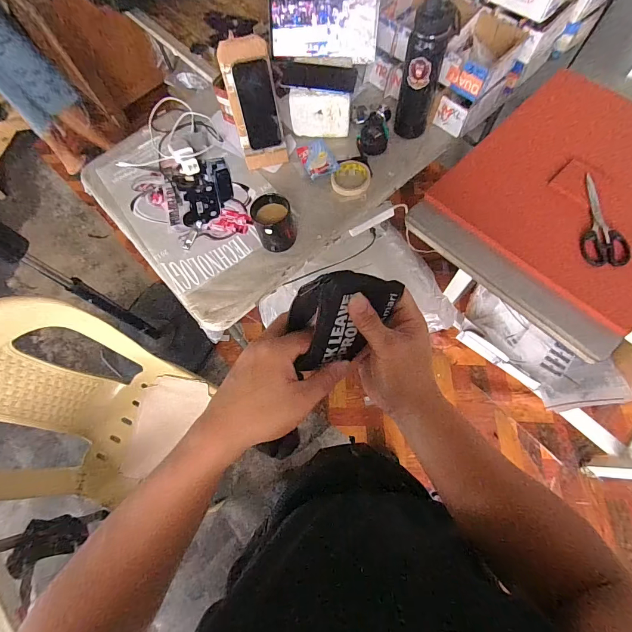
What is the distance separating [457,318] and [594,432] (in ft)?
1.851

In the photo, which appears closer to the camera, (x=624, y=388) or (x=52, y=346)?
(x=624, y=388)

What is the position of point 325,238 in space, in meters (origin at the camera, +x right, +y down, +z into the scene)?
(0.022, -0.181, 0.807)

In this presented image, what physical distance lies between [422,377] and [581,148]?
25.95 inches

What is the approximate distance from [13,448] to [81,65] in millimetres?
1907

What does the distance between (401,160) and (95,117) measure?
6.902 feet

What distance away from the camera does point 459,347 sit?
1487mm

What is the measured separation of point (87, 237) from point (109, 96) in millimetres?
850

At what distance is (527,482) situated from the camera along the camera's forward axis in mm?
318

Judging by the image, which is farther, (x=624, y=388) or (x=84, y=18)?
(x=84, y=18)

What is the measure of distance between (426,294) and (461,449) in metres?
0.715

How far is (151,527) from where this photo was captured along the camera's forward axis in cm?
25.9

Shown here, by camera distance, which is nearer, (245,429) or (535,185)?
(245,429)

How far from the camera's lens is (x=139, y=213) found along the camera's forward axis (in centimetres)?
86.2

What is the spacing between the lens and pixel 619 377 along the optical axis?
1046 millimetres

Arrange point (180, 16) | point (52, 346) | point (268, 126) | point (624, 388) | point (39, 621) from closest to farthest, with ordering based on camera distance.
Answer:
point (39, 621)
point (268, 126)
point (624, 388)
point (180, 16)
point (52, 346)

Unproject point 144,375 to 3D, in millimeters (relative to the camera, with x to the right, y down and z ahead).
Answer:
(-515, 180, 1040)

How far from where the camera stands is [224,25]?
45.84 inches

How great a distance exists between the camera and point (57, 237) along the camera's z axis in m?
1.842

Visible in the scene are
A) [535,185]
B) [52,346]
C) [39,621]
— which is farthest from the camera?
[52,346]

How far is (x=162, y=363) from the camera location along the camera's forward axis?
103.4cm

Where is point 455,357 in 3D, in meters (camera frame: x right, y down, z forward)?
(0.605, 0.179, 1.498)

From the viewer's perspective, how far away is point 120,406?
1.016 metres
